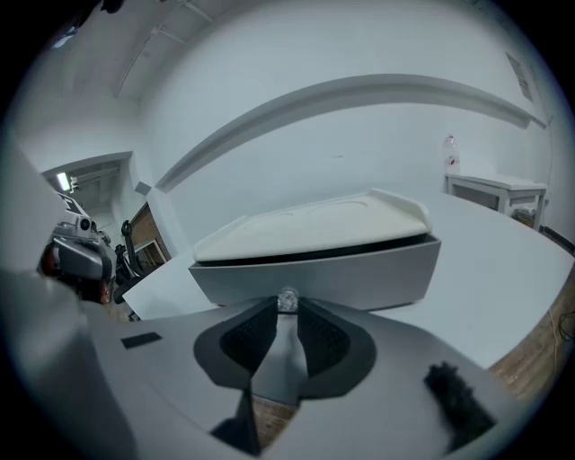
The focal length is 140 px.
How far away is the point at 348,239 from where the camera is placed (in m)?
0.10

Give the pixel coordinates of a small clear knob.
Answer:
(286, 299)

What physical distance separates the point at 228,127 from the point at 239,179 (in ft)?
1.54

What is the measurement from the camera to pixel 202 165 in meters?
1.26

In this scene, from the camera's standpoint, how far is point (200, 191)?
4.610 feet

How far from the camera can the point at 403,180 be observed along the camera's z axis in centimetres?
78.0

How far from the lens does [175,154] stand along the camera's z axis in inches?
44.94

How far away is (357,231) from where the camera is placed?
0.10 meters

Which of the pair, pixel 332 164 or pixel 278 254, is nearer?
pixel 278 254

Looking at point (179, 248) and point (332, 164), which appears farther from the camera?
point (179, 248)

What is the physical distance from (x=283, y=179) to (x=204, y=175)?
93.7 cm

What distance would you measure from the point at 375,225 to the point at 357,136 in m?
1.02

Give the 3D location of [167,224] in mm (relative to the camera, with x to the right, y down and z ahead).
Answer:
(-1859, -76, 1678)

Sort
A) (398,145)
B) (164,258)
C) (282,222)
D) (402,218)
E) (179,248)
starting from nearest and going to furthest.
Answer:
(402,218)
(282,222)
(398,145)
(179,248)
(164,258)

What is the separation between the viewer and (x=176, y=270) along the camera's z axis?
31.0cm

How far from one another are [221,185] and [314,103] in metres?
1.11

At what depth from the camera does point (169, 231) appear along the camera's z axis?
169.9 cm

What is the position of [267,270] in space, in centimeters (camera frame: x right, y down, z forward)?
(-1.8, 3.6, 11.2)
